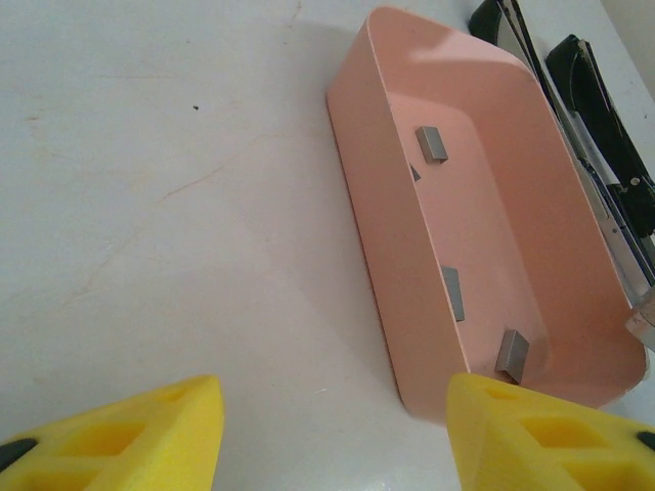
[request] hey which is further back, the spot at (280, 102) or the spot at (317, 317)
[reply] spot at (280, 102)
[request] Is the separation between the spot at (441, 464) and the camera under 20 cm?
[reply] Yes
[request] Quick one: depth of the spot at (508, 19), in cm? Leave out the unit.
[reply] 28.4
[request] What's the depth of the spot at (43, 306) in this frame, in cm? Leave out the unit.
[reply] 11.0
